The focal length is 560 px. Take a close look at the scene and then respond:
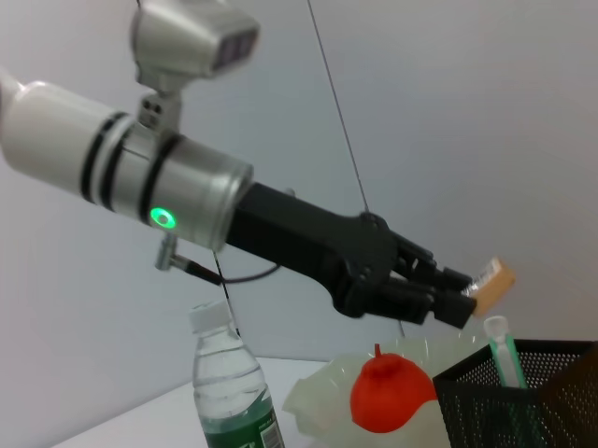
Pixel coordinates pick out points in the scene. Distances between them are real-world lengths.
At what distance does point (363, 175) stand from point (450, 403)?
0.391 m

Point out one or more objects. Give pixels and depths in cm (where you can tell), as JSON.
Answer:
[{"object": "pen holder", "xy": [523, 402], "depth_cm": 30.3}, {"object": "orange", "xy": [385, 395], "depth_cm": 52.7}, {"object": "clear fruit plate", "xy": [322, 404]}, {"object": "glue stick", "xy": [505, 353], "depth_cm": 37.5}]

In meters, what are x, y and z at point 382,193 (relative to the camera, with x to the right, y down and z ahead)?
(0.093, -0.038, 0.680)

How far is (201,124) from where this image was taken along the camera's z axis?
94.7 centimetres

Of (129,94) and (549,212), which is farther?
(129,94)

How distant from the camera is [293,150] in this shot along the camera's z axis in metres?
0.785

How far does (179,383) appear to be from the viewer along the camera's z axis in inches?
38.06

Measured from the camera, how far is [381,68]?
0.632 meters

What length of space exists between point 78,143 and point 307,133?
0.450 metres

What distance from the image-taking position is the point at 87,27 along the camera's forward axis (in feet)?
3.082

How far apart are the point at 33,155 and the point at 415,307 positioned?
250 millimetres

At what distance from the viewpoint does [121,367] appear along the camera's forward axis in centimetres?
91.8

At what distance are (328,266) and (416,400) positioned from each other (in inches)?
9.18

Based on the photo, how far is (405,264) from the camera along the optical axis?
0.392m

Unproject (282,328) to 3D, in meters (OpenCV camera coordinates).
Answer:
(-0.037, 0.167, 0.922)

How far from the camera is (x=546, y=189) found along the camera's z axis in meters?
0.524

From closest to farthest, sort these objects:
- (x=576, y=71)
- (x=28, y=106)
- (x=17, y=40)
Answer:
(x=28, y=106), (x=576, y=71), (x=17, y=40)

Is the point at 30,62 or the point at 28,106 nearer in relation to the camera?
the point at 28,106
